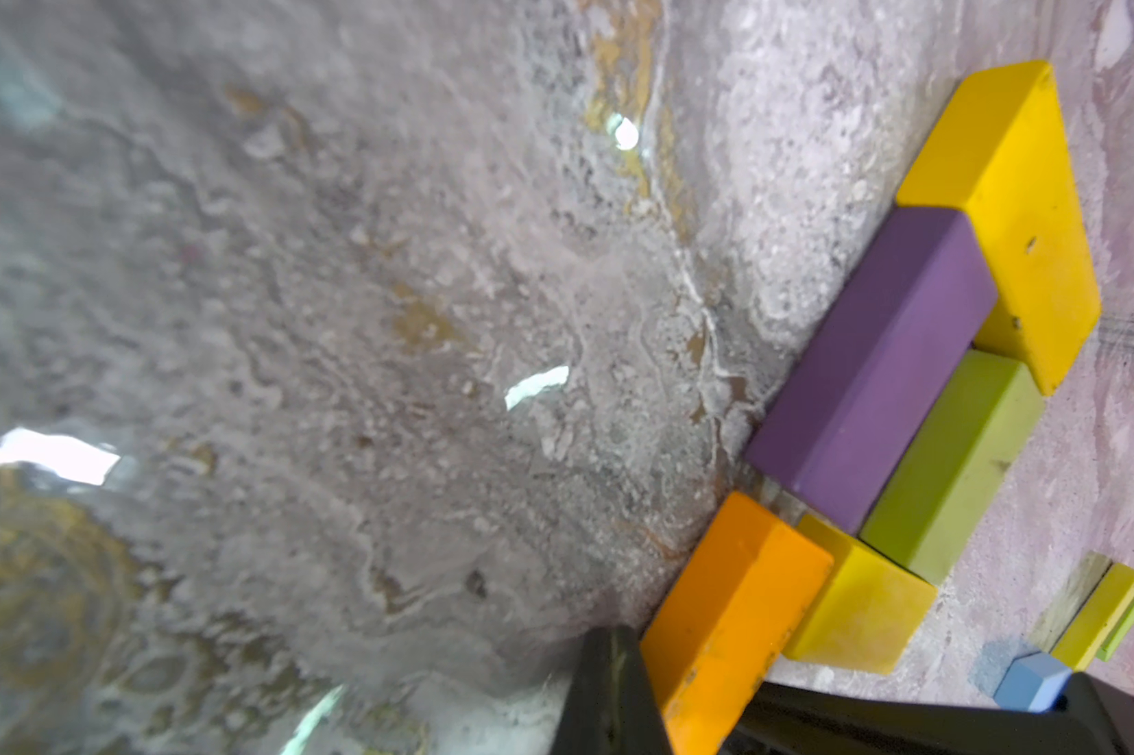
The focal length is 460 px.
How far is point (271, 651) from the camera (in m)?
0.064
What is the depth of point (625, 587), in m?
0.095
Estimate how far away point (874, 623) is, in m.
0.124
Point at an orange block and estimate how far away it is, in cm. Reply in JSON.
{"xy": [734, 609], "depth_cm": 9.1}
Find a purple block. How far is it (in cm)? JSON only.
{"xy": [877, 367], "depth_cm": 8.9}
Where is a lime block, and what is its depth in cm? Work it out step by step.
Location: (954, 466)
Opposite edges: (897, 564), (1017, 360)
Span in pixels = √((1017 − 897)² + (564 − 360)²) = 237 px
Real span ≈ 6.0 cm
Distance = focal length × real span ÷ span in pixels = 460 × 6.0 ÷ 237 = 11.6 cm
